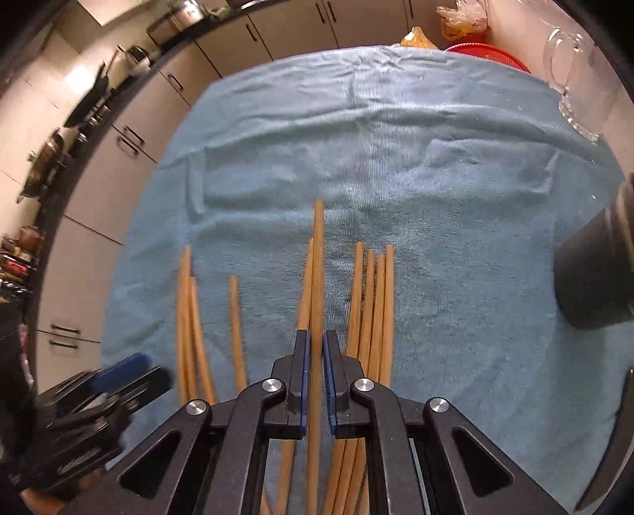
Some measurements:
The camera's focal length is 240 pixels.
How far apart, point to point, are the table at (x=455, y=258) and pixel (x=472, y=233) in centimeters? Digits only.
Answer: 2.5
Estimate how far from the lens the table at (x=455, y=258) is. I need it in centimeters. Digits only.
Answer: 14.2
Find the distance between pixel (x=164, y=258) and the camera. I need it in centimeters. Digits only.
Answer: 21.7
how far away is pixel (x=353, y=189) from the camera in this shot
I need it in centimeters. Digits only.
Answer: 17.7
Let me check the distance from pixel (x=479, y=142) to pixel (x=145, y=174). I need it in centimeters. Digits only.
Answer: 110.2
Does pixel (x=364, y=146) appear deeper in the image than pixel (x=472, y=233)?
Answer: Yes.
